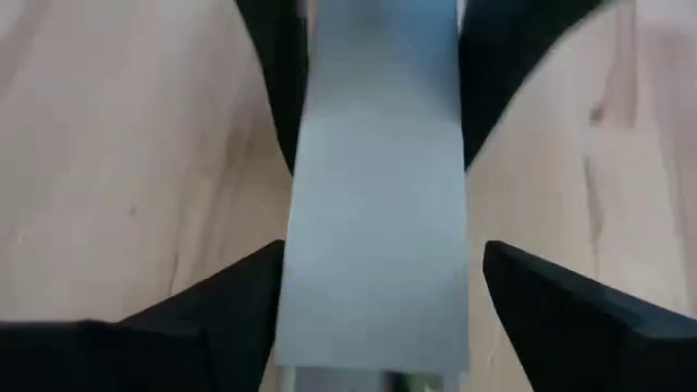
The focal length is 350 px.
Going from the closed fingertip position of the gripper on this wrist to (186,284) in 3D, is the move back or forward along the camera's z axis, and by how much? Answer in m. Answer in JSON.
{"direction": "forward", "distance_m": 0.032}

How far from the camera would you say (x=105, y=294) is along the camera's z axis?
13.7cm

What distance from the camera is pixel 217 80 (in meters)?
0.171

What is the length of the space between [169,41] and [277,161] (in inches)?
3.29

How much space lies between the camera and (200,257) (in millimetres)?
146

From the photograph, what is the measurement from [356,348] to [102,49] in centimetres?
18.2

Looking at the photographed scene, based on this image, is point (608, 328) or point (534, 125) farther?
point (534, 125)

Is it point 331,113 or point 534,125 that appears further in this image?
point 534,125

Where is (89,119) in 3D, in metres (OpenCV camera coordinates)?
(-0.117, -0.036, 0.157)

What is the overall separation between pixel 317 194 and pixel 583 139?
0.533 feet

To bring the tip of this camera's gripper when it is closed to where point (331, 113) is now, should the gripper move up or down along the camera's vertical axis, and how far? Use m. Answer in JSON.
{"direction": "up", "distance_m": 0.046}

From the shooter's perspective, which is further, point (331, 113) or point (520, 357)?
point (331, 113)

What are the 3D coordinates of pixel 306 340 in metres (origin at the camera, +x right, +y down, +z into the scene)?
(-0.011, 0.034, 0.086)

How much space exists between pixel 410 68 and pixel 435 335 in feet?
0.271

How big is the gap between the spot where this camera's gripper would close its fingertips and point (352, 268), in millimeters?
18

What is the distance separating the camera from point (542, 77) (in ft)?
0.647

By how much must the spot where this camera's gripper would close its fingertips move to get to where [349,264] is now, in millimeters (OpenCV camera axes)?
(-11, -2, -14)

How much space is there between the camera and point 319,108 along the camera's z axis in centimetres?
11.2

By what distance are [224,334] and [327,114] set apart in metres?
0.070

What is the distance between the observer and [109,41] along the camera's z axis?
0.555ft

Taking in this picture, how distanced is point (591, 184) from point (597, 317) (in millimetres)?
146

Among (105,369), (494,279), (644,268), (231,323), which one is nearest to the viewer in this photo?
(105,369)

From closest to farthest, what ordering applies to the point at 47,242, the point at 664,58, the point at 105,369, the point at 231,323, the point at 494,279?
the point at 105,369, the point at 231,323, the point at 494,279, the point at 47,242, the point at 664,58

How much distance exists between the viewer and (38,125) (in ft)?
0.501

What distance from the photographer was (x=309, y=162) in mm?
106

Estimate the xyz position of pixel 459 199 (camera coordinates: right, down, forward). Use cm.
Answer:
(3.1, 0.0, 10.1)

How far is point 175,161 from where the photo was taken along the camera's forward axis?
156mm
